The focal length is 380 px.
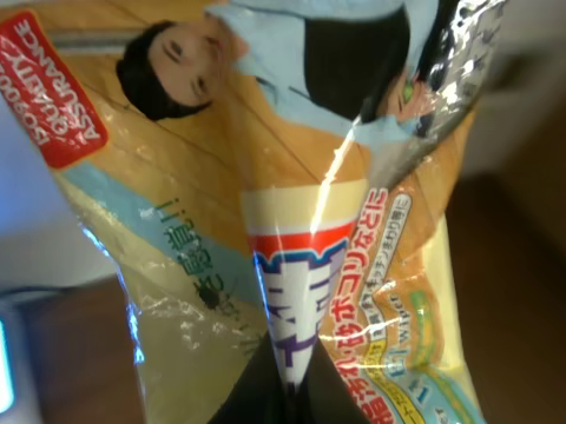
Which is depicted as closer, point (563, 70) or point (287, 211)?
point (287, 211)

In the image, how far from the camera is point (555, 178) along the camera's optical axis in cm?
56.7

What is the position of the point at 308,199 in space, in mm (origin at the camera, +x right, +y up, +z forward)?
(5, 2, 76)

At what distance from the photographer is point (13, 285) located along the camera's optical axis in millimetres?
377

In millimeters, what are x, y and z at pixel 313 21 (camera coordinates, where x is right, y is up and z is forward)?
(6, 38, 75)

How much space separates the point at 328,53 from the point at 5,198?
302 mm

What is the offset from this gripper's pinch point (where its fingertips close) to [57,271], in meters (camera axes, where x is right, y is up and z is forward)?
(-0.230, -0.026, 0.293)

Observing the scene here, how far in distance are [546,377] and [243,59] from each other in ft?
1.792

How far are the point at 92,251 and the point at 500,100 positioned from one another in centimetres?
52.6

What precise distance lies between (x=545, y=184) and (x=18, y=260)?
694mm

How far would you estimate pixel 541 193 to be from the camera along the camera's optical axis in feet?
1.930

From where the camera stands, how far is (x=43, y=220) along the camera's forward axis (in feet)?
1.056

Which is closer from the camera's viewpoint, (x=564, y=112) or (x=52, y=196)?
(x=52, y=196)

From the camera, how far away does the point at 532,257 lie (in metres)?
0.555

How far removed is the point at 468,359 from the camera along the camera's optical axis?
44.7 cm

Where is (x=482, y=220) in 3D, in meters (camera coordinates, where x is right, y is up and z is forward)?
(0.307, -0.014, 0.580)

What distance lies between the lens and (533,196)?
0.599m

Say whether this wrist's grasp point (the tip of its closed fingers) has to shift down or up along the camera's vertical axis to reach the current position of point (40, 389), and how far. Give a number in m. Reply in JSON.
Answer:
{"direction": "down", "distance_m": 0.130}

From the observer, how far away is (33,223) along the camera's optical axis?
320 mm

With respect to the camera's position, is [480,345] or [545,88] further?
[545,88]

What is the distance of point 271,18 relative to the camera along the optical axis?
0.075 m

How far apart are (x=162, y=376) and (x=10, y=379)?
12.33 inches

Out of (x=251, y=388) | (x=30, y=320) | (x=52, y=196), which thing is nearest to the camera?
(x=251, y=388)

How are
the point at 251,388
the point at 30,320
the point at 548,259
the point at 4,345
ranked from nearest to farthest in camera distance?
the point at 251,388 → the point at 4,345 → the point at 30,320 → the point at 548,259

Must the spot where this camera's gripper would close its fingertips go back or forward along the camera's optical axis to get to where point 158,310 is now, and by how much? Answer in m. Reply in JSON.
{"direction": "forward", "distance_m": 0.025}

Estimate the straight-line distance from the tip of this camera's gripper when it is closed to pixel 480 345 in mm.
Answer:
455

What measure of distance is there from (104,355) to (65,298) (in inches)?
3.04
